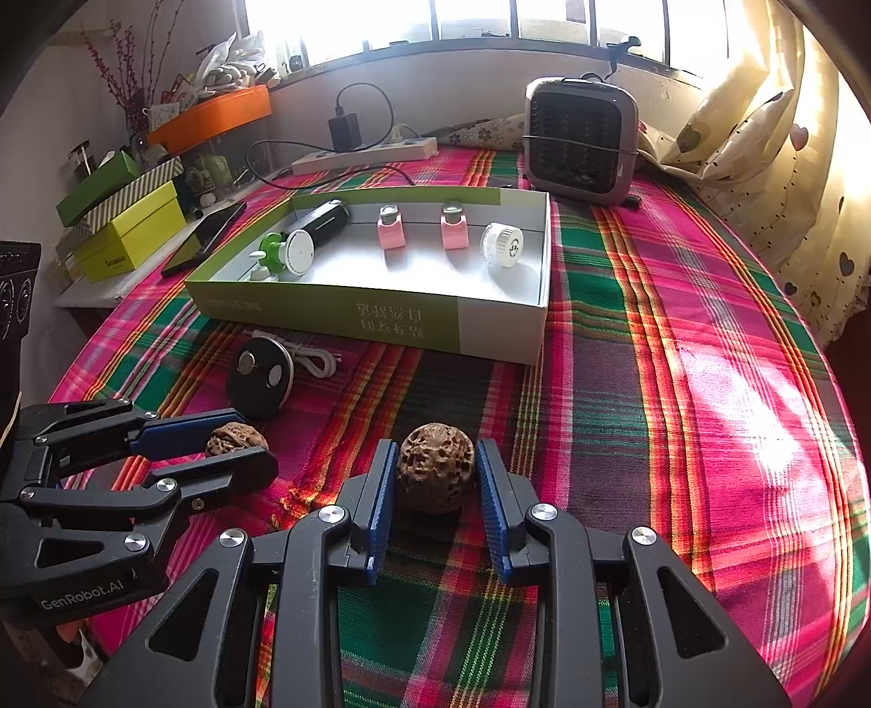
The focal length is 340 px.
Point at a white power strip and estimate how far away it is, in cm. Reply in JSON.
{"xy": [418, 148], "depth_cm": 43.3}
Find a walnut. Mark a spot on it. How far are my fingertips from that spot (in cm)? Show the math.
Where the fingertips would meet: pixel (435, 457), depth: about 12.9 cm
Walnut: pixel (436, 458), depth: about 10.2 cm
Ahead = object depth - fingertip depth = 10.2 - 12.9 = -2.7 cm
Right of the fingertips: about 0.0 cm
Down from the fingertips: about -0.8 cm
Distance = sqrt(ahead^2 + right^2 + down^2) = sqrt((-2.7)^2 + 0.0^2 + (-0.8)^2) = 2.8 cm
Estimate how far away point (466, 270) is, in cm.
21.2
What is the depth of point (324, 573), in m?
0.059
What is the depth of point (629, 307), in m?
0.178
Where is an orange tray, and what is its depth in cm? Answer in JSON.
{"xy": [222, 114], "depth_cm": 38.2}
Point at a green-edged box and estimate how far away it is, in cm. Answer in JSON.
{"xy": [428, 295], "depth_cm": 14.1}
